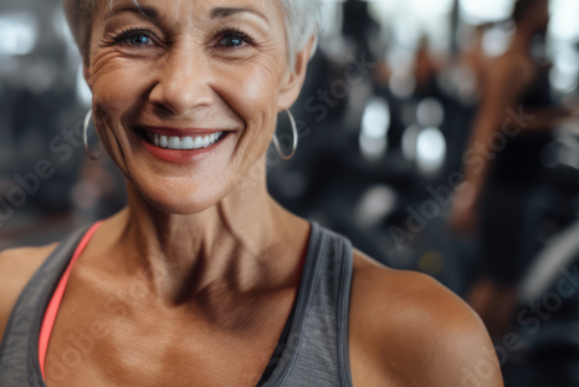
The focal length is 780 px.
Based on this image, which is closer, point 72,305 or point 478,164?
point 72,305

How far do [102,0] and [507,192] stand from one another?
10.1 ft

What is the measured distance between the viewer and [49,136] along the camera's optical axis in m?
9.63

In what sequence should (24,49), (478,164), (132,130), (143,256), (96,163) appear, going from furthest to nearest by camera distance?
(24,49) > (96,163) > (478,164) > (143,256) > (132,130)

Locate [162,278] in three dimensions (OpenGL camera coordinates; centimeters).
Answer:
(-17, -11, -103)

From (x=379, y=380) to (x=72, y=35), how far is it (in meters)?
0.57

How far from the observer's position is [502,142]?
12.1 ft

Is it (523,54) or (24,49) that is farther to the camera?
(24,49)

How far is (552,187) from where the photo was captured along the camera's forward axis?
20.7ft

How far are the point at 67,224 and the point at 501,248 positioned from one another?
5.22 m

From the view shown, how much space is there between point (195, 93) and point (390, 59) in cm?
864

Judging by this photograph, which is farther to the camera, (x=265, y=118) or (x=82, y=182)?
(x=82, y=182)

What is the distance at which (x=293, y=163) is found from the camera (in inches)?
257

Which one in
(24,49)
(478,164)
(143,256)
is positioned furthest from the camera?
(24,49)

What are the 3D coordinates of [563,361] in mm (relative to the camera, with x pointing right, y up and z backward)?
(1429, -887, -4493)

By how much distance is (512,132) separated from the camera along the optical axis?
12.1 ft

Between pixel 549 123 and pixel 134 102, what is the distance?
3122mm

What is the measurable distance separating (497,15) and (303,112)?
3.53m

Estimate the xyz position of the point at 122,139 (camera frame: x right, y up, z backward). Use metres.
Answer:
(-0.19, 0.06, -0.87)

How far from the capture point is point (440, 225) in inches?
203

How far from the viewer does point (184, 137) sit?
0.86 meters

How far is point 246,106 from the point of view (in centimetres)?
88

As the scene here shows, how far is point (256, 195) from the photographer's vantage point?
1.01m
